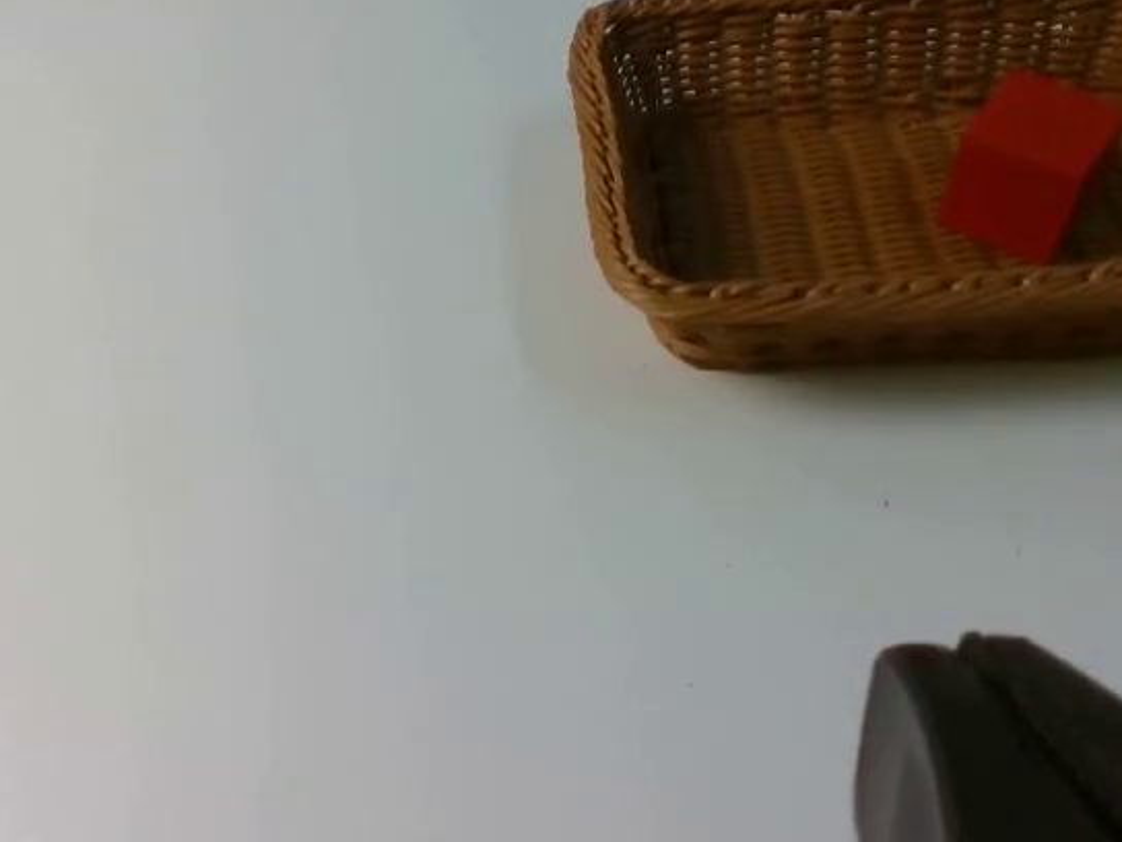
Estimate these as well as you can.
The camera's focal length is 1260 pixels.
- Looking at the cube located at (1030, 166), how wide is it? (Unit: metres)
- 0.050 metres or so.
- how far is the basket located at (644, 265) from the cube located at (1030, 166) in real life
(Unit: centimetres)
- 16.9 centimetres
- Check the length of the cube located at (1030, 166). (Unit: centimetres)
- Around 7.4 centimetres, longest side.
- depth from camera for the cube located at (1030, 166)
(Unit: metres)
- Depth: 0.512 metres.
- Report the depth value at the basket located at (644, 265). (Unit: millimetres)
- I'd estimate 475 millimetres.
